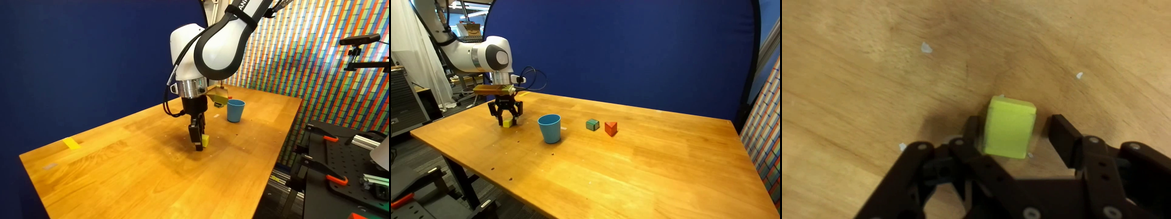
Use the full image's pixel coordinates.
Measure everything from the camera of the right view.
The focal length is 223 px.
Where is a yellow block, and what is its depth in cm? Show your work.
Pixel: (1010, 130)
Edges: (984, 121), (1031, 134)
Size in the image = √((1031 − 984)² + (134 − 121)²) = 49 px
True size ≈ 3.4 cm
Distance from the camera = focal length × true size ÷ size in the image = 223 × 3.4 ÷ 49 = 15.5 cm
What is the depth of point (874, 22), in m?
0.16
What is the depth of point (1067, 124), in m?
0.15
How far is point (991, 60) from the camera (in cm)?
16.6
